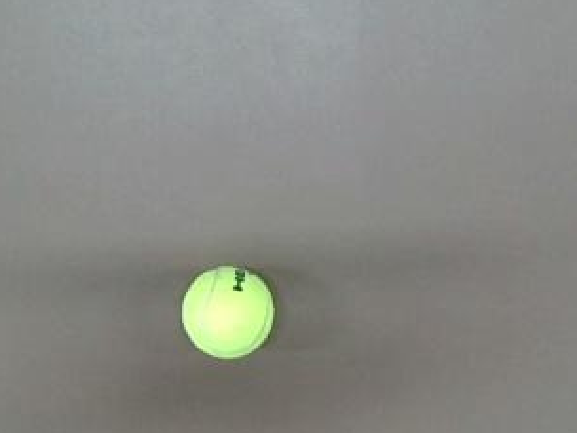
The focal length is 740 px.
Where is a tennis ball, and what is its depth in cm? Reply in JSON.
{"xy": [228, 301], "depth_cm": 49.6}
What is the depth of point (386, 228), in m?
0.556
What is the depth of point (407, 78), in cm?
53.3
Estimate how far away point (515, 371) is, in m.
0.578
